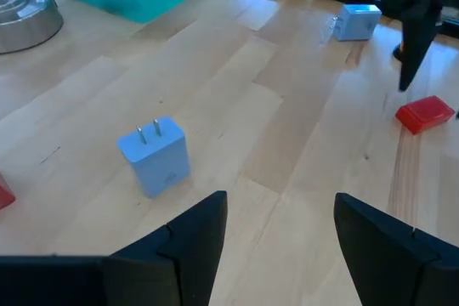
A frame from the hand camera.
To centre the light blue block located at <158, 158> by trimming the frame, which side should I trim, right or left? Return JSON. Answer: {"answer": "right"}
If depth is the z coordinate along the optical axis, pointing away from the lens, is the depth of the teal block located at <138, 15> higher than that of the light blue block located at <158, 158>? Return JSON. Answer: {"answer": "yes"}
When pixel columns are numbered from the left, which object has the smaller column index, the small lavender block located at <358, 19> or the teal block located at <138, 15>? Return JSON. Answer: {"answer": "the teal block"}
Which sideways error, left or right from the camera's view, does the red block located at <426, 113> have when the gripper is the reference? Return JSON. Answer: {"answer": "right"}
Which of the light blue block located at <158, 158> or the red block located at <426, 113> could be slid left, as the camera sees it, without getting any closer to the other? Return JSON. Answer: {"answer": "the light blue block"}
For someone standing opposite the camera and facing it, is the small lavender block located at <358, 19> to their left or right of the teal block located at <138, 15>? Return JSON. Answer: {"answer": "left"}
